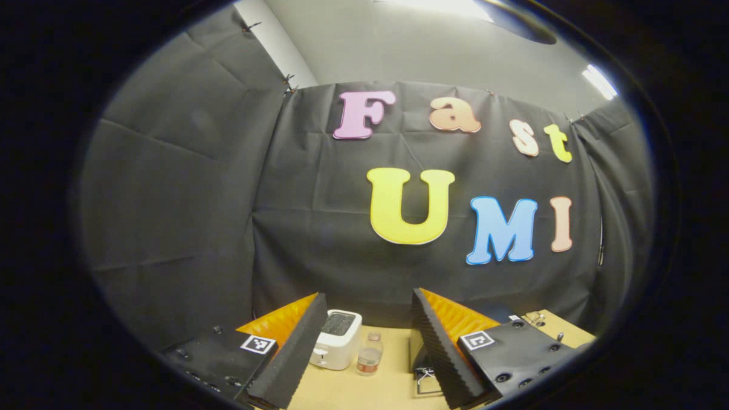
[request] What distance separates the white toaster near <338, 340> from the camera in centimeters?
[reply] 39.0cm
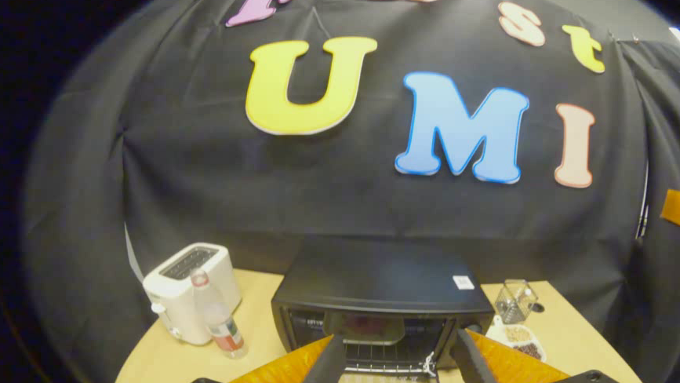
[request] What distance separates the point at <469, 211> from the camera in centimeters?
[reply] 59.8cm
